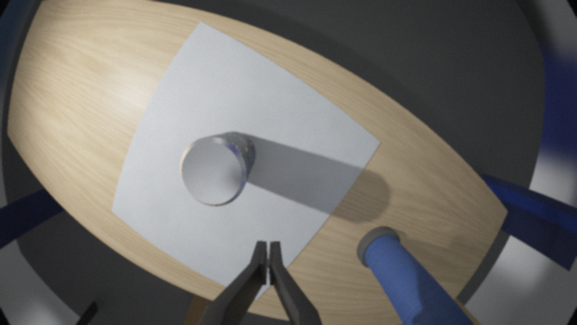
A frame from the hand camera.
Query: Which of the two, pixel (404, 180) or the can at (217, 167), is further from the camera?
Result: pixel (404, 180)
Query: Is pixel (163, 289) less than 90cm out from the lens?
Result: no
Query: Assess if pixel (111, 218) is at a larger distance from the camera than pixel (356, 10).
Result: no
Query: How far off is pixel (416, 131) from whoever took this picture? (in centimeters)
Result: 31.0
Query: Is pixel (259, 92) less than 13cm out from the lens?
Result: no
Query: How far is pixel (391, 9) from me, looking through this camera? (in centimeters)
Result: 103.6
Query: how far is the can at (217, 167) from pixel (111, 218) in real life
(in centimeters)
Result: 34.8
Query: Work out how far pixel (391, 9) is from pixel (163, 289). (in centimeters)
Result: 298.0
